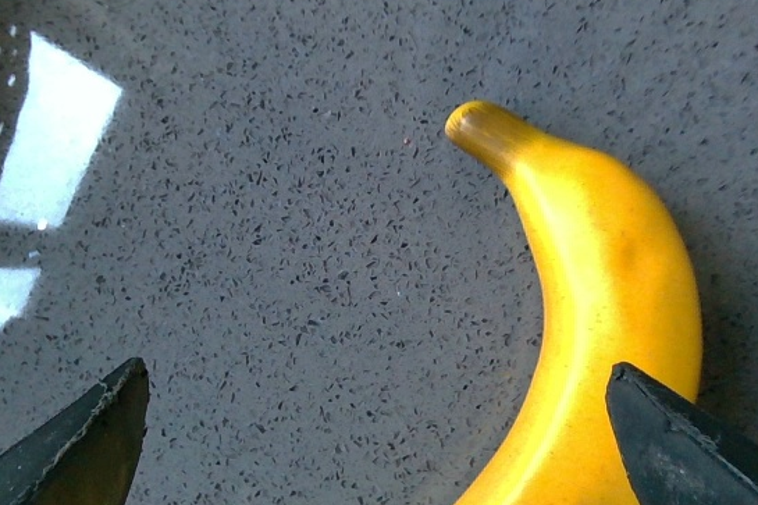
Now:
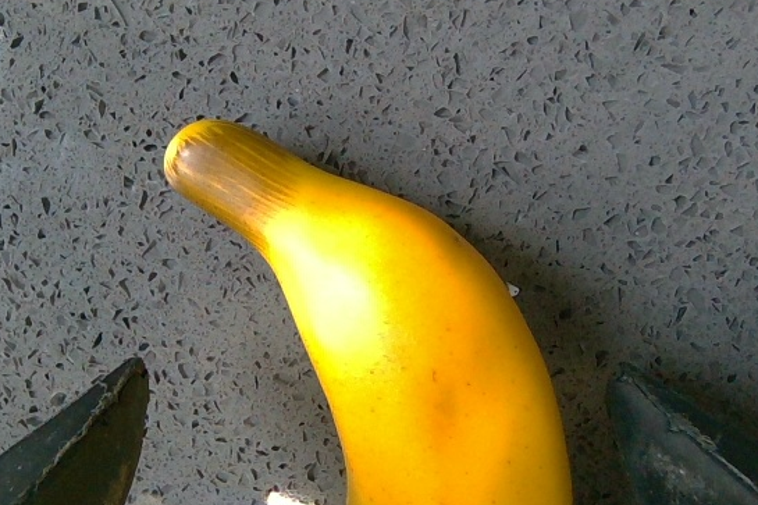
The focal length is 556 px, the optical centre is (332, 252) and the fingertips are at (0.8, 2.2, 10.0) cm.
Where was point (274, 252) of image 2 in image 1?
[520, 172]
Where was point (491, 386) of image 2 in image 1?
[655, 243]
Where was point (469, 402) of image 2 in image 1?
[642, 249]
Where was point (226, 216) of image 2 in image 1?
[489, 154]
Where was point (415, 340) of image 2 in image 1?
[610, 214]
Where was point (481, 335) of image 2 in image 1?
[650, 215]
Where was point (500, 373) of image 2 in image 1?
[660, 237]
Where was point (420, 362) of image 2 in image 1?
[614, 226]
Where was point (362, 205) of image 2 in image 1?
[573, 148]
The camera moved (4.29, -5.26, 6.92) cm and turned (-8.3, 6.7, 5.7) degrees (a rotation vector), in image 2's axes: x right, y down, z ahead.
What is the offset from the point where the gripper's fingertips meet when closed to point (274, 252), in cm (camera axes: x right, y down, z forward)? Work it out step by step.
Match in image 1: (520, 172)
Lens distortion: small
Corrected for the turn = (520, 172) rotated by (8.3, -6.7, -5.7) degrees = (442, 76)
Disparity in y = 76 - 252 = -176 px
Pixels from centre = 76 - 252 = -176 px
Depth = (focal length * move down - pixels from centre * move ahead) / disparity = (556 * (-5.26) - (-176) * 6.92) / (-176) = (-2924.56 - (-1217.92)) / (-176) = -1706.64 / (-176) = 9.7 cm
Right of the camera = (x - centre x) * depth / focal length = (274 - 332) * 9.7 / 556 = -1.0 cm
Down from the camera = (y - centre y) * depth / focal length = (252 - 252) * 9.7 / 556 = 0.0 cm
From the fingertips = (right, down, depth) - fingertips = (-1.0, 0.0, 9.7) - (0.8, 2.2, 10.0) = (-1.8, -2.2, -0.3) cm
Would closing now pinch that exact spot? no
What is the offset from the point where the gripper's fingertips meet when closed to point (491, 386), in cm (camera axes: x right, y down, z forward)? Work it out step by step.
Match in image 1: (655, 243)
Lens distortion: small
Corrected for the turn = (655, 243) rotated by (8.3, -6.7, -5.7) degrees = (571, 137)
Disparity in y = 137 - 386 = -249 px
Pixels from centre = 137 - 252 = -115 px
Depth = (focal length * move down - pixels from centre * move ahead) / disparity = (556 * (-5.26) - (-115) * 6.92) / (-249) = (-2924.56 - (-795.8)) / (-249) = -2128.76 / (-249) = 8.5 cm
Right of the camera = (x - centre x) * depth / focal length = (491 - 332) * 8.5 / 556 = 2.4 cm
Down from the camera = (y - centre y) * depth / focal length = (386 - 252) * 8.5 / 556 = 2.0 cm
From the fingertips = (right, down, depth) - fingertips = (2.4, 2.0, 8.5) - (0.8, 2.2, 10.0) = (1.6, -0.2, -1.5) cm
Would closing now pinch that exact spot? yes
